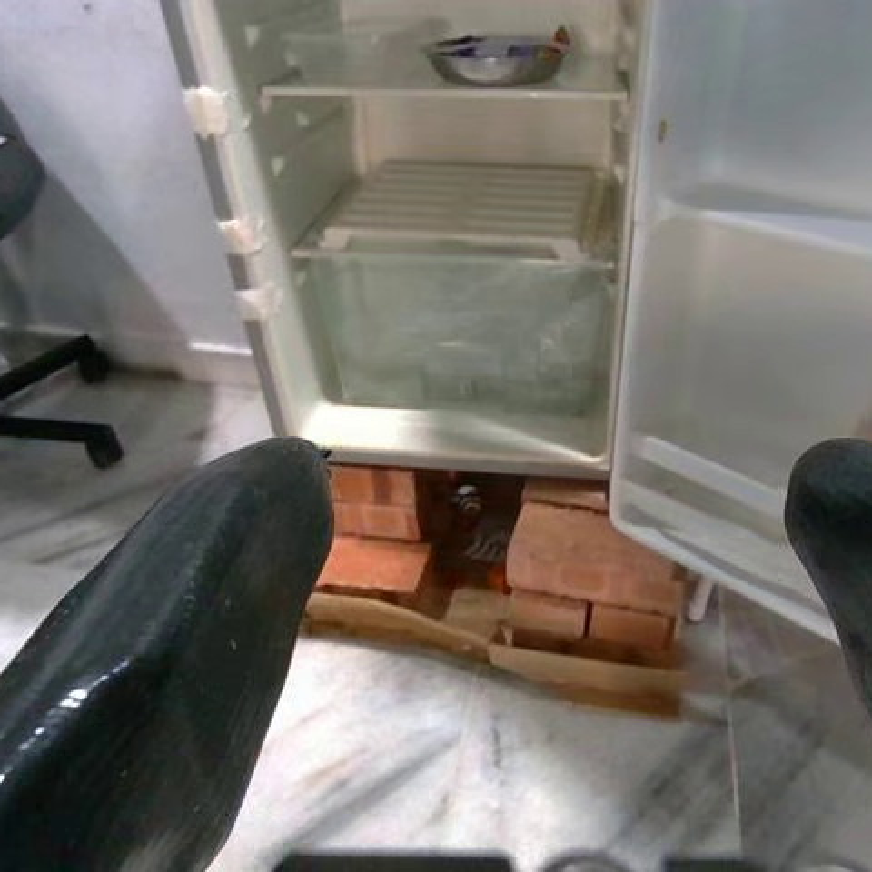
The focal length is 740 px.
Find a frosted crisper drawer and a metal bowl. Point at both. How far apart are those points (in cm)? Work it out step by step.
Frosted crisper drawer: pixel (498, 335), depth: about 90.0 cm
Metal bowl: pixel (462, 71), depth: about 72.9 cm
Gap across the image: about 24.0 cm
Depth gap = 90.0 - 72.9 = 17.1 cm
Distance = sqrt(gap across the image^2 + depth gap^2) = sqrt(24.0^2 + 17.1^2) = 29.5 cm
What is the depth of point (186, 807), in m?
0.064
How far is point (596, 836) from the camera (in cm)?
79.1
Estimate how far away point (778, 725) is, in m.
0.886
